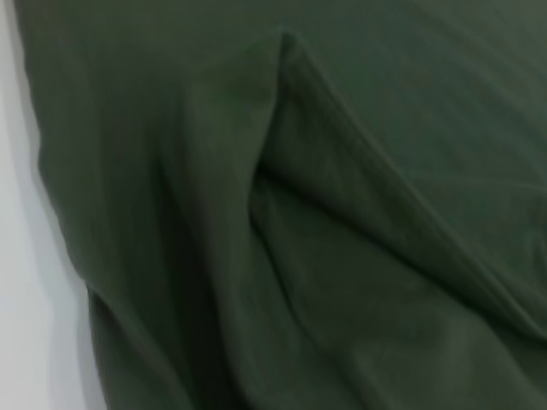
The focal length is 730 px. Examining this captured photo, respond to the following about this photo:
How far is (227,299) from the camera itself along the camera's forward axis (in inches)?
9.27

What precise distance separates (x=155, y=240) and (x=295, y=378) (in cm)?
6.4

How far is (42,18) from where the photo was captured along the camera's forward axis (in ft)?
0.93

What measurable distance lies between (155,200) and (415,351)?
10.5 cm

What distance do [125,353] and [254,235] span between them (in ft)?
0.23

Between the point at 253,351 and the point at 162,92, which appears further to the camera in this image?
the point at 162,92

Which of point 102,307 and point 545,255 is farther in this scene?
point 545,255

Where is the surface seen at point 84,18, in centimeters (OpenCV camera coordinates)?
(-7.6, -7.5, 29.4)

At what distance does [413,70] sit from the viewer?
381mm

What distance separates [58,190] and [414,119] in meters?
0.18

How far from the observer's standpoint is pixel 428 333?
264 millimetres

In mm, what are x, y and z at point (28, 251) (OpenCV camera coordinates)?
(-74, 14, 219)

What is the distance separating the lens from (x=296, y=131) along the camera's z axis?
280 millimetres

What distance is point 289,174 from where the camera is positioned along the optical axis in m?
0.28

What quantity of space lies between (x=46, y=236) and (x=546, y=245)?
8.70 inches

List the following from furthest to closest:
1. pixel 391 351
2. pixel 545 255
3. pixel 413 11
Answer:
pixel 413 11 → pixel 545 255 → pixel 391 351

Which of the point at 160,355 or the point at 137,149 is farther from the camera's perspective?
the point at 137,149

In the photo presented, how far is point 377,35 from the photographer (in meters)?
0.39

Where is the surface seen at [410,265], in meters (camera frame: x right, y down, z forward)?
(0.053, 0.024, 0.287)

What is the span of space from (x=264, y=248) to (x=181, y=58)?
0.10 meters

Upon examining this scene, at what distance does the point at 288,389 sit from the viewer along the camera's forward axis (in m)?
0.22

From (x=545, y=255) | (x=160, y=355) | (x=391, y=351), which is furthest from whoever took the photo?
(x=545, y=255)

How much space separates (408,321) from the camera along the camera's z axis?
26.4 cm
